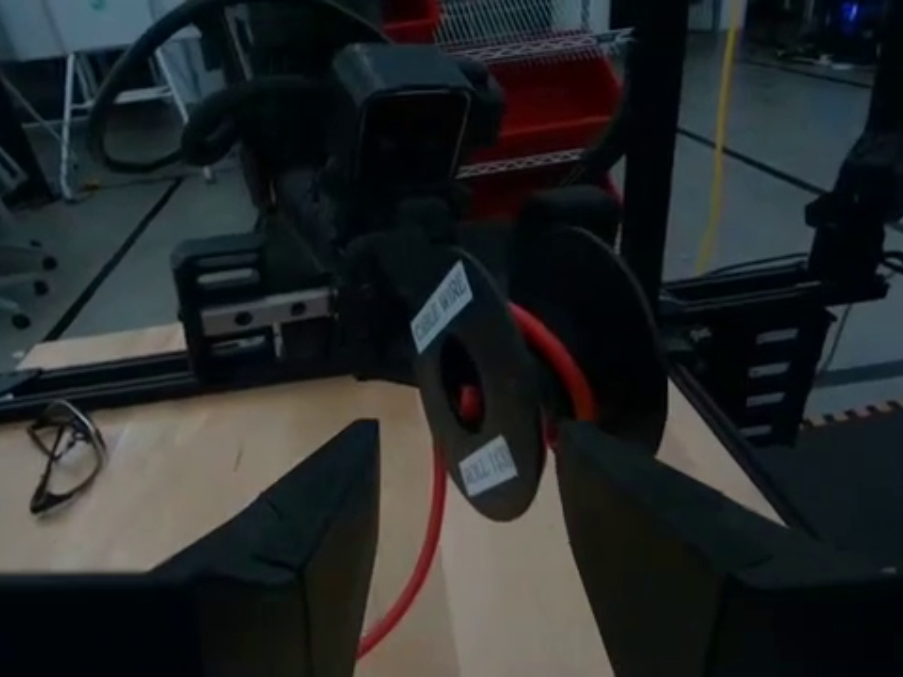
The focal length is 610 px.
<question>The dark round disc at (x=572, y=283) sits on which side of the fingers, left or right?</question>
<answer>Right</answer>
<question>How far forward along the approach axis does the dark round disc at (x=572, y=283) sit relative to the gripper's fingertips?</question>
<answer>50 millimeters</answer>
